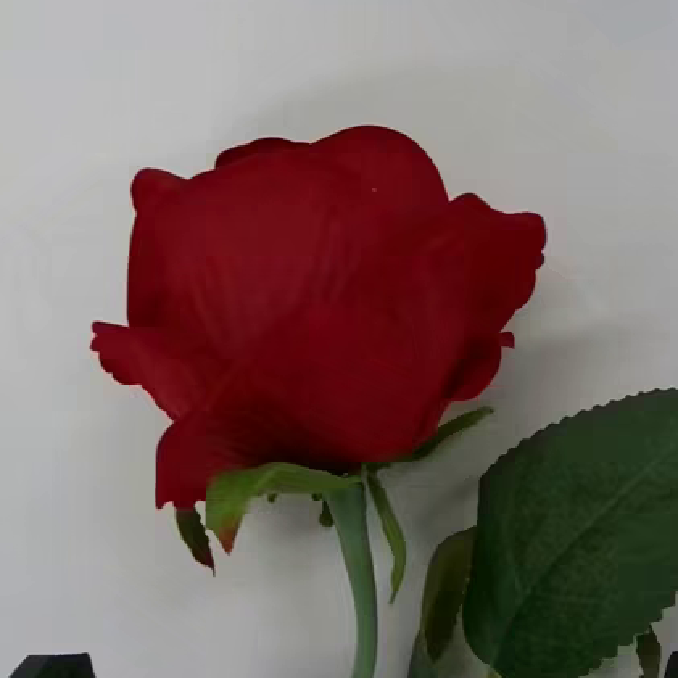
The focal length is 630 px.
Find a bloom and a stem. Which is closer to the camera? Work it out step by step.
Bloom: pixel (322, 305), depth ≈ 9.8 cm
Stem: pixel (358, 617), depth ≈ 14.7 cm
Comparison: 9.8 < 14.7
Closer to the camera: bloom
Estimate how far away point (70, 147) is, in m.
0.178
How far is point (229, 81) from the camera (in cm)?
17.3
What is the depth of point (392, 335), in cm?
10.2
